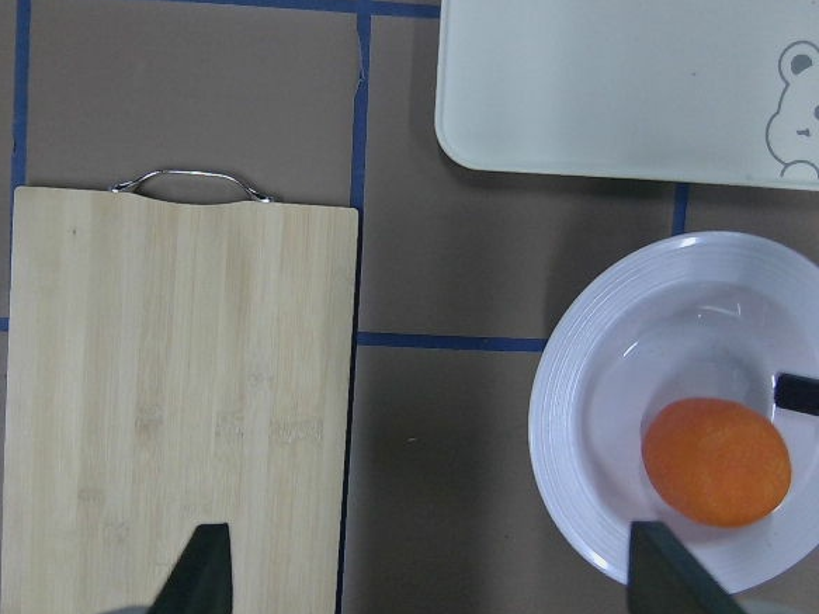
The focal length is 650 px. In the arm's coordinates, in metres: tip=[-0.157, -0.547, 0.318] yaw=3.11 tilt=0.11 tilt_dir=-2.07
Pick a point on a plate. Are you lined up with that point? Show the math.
Plate: pixel (701, 314)
Spot straight below the gripper: (372, 378)
Gap right in the picture ≈ 0.233 m
Gap up in the picture ≈ 0.043 m
Picture right, in the arm's axes = (cos(yaw), sin(yaw)) = (cos(3.11), sin(3.11)) = (-1.000, 0.032)
Picture up, in the arm's axes = (-sin(yaw), cos(yaw)) = (-0.032, -1.000)
Move = gap right × picture right + gap up × picture up = 0.233 × (-1.000, 0.032) + 0.043 × (-0.032, -1.000) = (-0.234, -0.036) m
Target = tip + move = (-0.157, -0.547) + (-0.234, -0.036) = (-0.391, -0.583) m
Length of the move = √((-0.234)² + (-0.036)²) = 0.237 m
Lined up (within 0.02 m)? 0.237 ≥ 0.02, so no
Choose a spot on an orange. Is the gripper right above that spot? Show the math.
Orange: pixel (717, 461)
Spot straight below the gripper: (372, 378)
Gap right in the picture ≈ 0.217 m
Gap up in the picture ≈ -0.049 m
Picture right, in the arm's axes = (cos(yaw), sin(yaw)) = (cos(3.11), sin(3.11)) = (-1.000, 0.032)
Picture up, in the arm's axes = (-sin(yaw), cos(yaw)) = (-0.032, -1.000)
Move = gap right × picture right + gap up × picture up = 0.217 × (-1.000, 0.032) + (-0.049) × (-0.032, -1.000) = (-0.215, 0.056) m
Target = tip + move = (-0.157, -0.547) + (-0.215, 0.056) = (-0.372, -0.491) m
Length of the move = √((-0.215)² + 0.056²) = 0.222 m
Lined up (within 0.02 m)? 0.222 ≥ 0.02, so no
